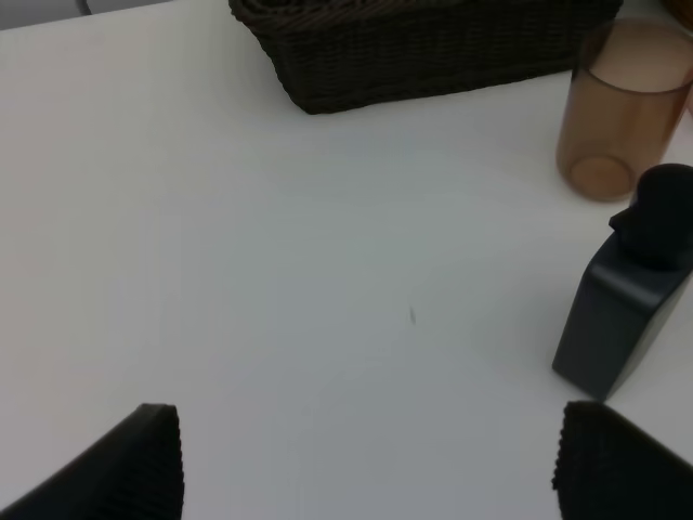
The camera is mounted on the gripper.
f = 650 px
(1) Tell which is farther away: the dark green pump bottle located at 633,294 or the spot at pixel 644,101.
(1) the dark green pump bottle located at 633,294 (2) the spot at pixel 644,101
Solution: 2
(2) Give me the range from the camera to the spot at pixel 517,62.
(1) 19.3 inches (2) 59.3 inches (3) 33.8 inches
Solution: 1
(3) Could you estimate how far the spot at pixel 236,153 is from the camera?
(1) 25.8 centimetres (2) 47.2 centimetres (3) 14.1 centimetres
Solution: 2
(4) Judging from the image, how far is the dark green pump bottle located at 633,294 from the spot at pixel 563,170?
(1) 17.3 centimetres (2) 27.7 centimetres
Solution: 1
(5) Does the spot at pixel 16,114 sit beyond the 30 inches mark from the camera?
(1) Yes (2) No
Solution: 2
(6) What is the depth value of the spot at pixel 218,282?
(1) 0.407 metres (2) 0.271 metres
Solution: 1
